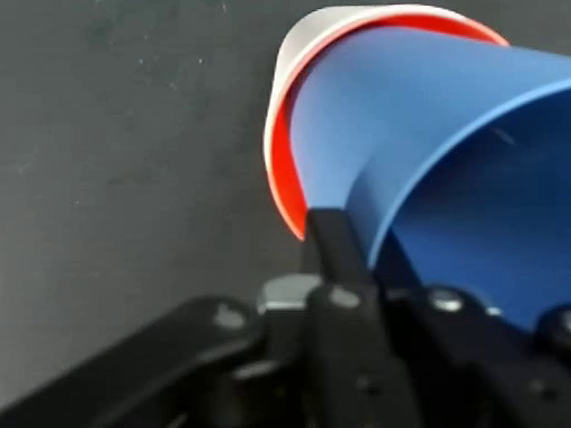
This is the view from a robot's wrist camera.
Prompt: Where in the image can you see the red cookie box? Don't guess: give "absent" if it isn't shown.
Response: absent

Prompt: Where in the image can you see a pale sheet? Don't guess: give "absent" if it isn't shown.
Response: absent

